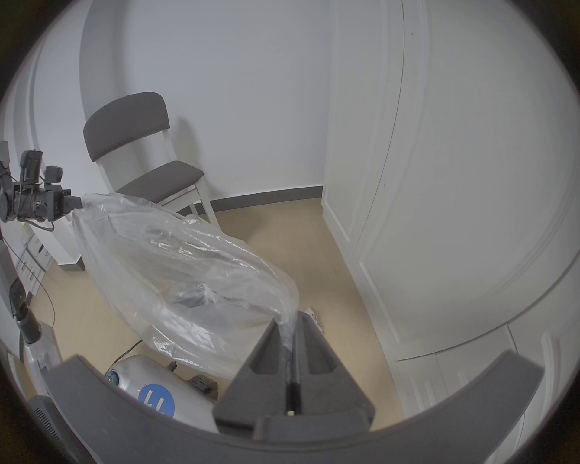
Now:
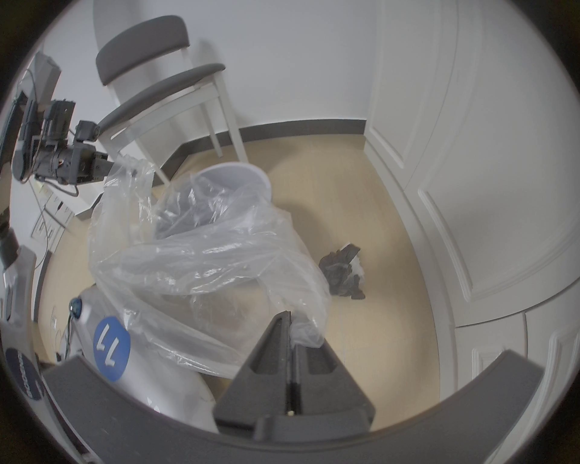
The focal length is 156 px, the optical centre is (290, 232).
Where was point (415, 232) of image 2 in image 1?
[361, 290]
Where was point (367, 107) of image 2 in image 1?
[322, 176]
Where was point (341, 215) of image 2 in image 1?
[303, 282]
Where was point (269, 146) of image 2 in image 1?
[242, 216]
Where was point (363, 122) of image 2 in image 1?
[321, 189]
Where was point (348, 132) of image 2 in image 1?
[309, 197]
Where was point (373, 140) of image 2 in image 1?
[328, 212]
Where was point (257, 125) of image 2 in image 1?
[231, 197]
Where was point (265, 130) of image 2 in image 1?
[238, 201]
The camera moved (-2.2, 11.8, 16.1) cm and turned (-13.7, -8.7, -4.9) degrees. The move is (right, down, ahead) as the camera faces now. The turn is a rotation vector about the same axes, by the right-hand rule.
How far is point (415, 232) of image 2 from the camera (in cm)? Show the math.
Same point in image 1: (361, 290)
Lens distortion: too large to triangulate
Depth ~ 38.8 cm
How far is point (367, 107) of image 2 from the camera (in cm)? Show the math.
Same point in image 1: (322, 176)
Lens distortion: too large to triangulate
Depth ~ 65.8 cm
